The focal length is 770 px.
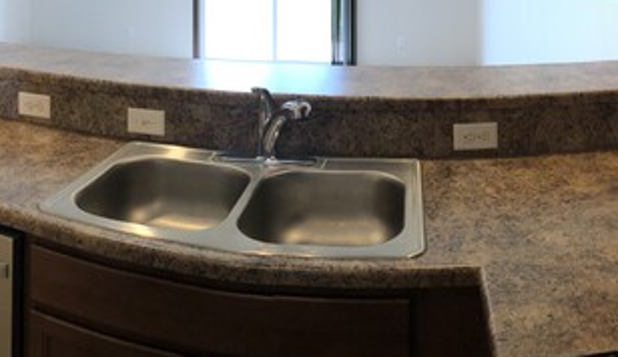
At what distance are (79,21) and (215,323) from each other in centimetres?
812

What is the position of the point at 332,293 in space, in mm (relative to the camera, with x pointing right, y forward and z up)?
(33, 1307, -188)

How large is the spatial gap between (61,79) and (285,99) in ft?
2.18

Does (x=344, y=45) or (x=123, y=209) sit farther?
(x=344, y=45)

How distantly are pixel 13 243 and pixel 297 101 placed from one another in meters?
0.73

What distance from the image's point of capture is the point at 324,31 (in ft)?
28.1

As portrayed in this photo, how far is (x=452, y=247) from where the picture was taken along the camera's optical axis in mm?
1380

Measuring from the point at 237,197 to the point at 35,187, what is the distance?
0.47 meters

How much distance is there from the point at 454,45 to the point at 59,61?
655 centimetres

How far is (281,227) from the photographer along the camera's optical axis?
1772 mm

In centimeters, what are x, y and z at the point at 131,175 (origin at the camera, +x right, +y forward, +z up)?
(-43, 183, 1)

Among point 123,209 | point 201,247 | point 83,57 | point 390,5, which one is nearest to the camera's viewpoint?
point 201,247

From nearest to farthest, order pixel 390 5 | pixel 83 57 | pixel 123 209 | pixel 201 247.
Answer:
1. pixel 201 247
2. pixel 123 209
3. pixel 83 57
4. pixel 390 5

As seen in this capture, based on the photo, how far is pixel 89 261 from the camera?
1420 millimetres

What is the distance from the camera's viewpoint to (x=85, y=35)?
874cm

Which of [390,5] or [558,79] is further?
[390,5]

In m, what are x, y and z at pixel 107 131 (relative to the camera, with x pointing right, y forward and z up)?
(-0.55, 2.03, 0.13)

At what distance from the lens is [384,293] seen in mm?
1312

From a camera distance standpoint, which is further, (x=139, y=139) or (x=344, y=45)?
(x=344, y=45)

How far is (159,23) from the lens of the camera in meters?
8.62

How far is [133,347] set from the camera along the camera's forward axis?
1.41 meters

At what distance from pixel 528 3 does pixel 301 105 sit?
11.0ft

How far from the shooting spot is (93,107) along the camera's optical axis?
2.03 metres
